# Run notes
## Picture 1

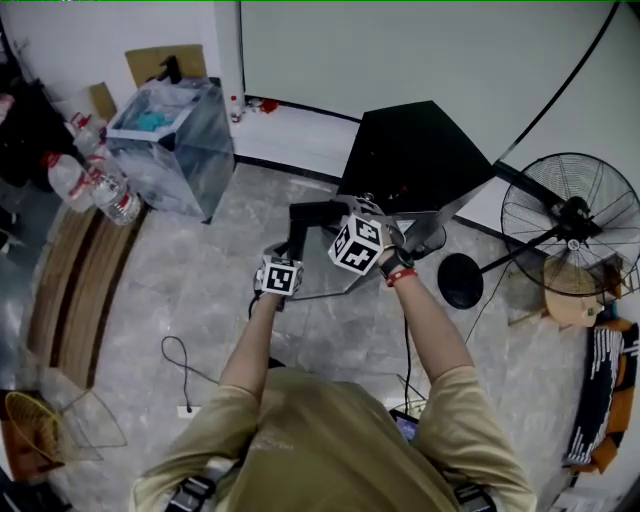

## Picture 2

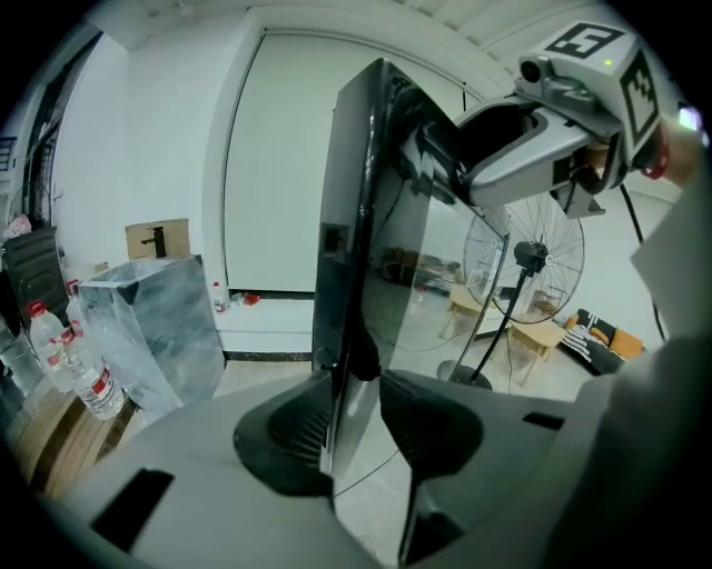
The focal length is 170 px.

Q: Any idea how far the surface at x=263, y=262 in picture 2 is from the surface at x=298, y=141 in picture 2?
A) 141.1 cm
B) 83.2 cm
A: B)
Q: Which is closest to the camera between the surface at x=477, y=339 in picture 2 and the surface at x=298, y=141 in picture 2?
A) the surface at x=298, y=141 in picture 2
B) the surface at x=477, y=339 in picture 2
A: A)
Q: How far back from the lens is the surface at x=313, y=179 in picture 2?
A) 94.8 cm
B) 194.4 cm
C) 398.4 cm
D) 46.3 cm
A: A)
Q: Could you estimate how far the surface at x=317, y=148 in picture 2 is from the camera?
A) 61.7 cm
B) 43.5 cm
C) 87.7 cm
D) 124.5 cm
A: C)
